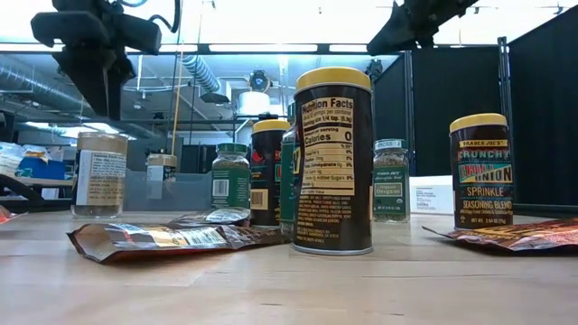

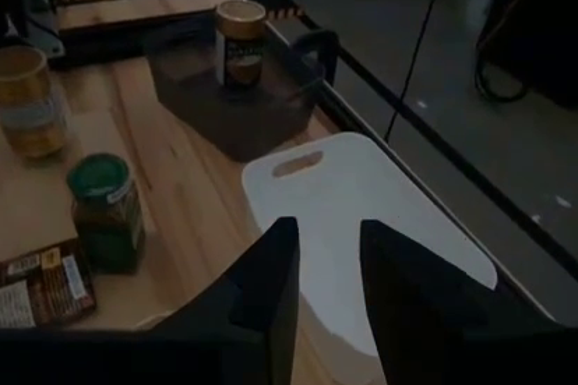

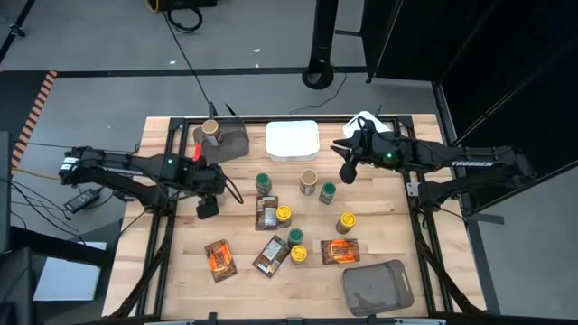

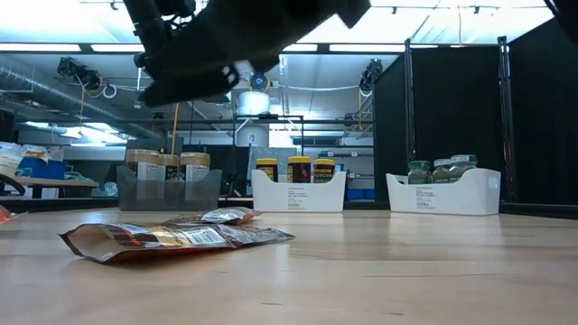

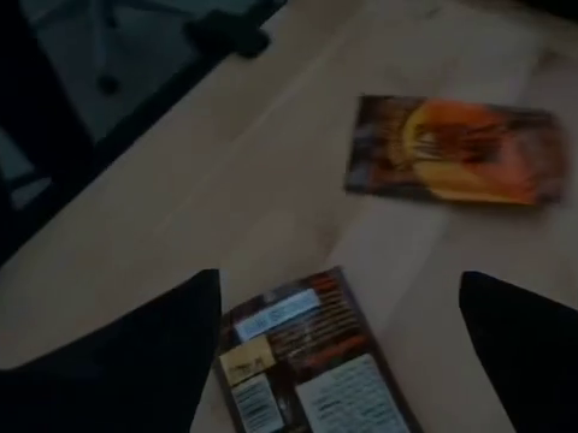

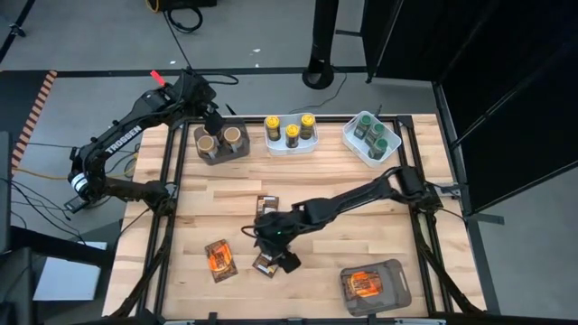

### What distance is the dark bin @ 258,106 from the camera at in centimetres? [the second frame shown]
That's 46.5cm.

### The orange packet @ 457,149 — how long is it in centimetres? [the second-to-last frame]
It's 12.8cm long.

